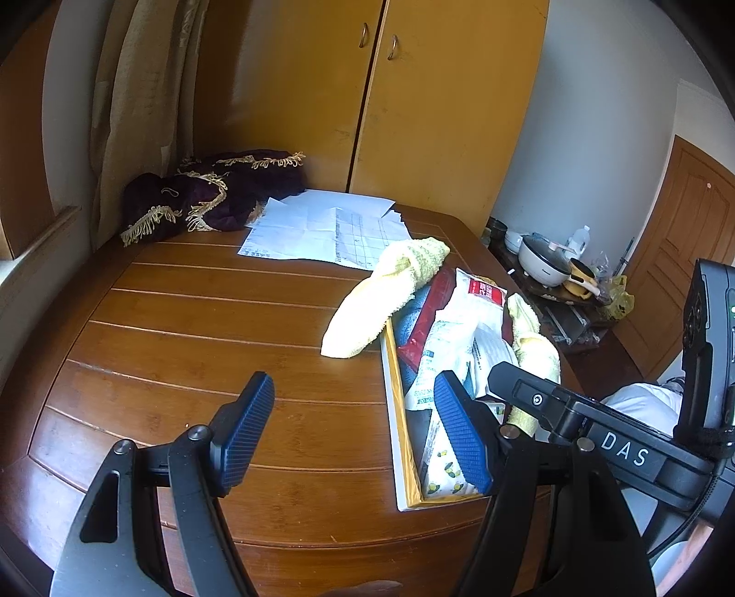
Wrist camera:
camera depth of the table seen at (183,321): 27.2 centimeters
the cabinet seen at (413,115) depth estimate: 54.0 centimeters
farther object (pixel (515,127) | pixel (547,160)): Pixel (547,160)
distance from camera to pixel (390,298): 26.5 centimeters
pixel (186,83) camera distance: 40.4 centimeters
pixel (339,412) camera range: 23.3 centimeters
pixel (158,105) z distance from camera: 32.2 centimeters
viewer distance to pixel (514,176): 122.0 centimeters
